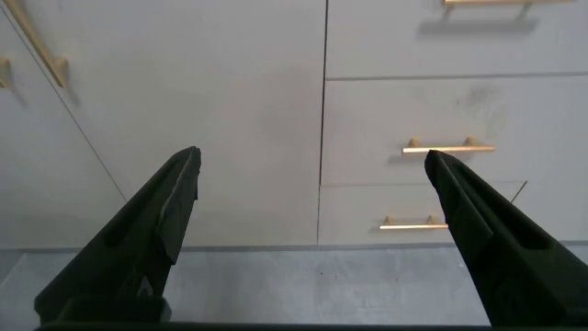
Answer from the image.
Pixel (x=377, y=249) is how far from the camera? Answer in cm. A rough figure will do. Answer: About 77 centimetres
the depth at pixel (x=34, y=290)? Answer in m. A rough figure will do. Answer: About 0.77 metres
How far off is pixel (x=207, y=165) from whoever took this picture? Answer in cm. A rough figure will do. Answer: About 51 centimetres
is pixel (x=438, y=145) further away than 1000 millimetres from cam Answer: Nope
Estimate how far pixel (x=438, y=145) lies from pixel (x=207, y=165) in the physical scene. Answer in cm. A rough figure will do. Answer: About 38 centimetres
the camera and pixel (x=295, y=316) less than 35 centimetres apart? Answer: Nope
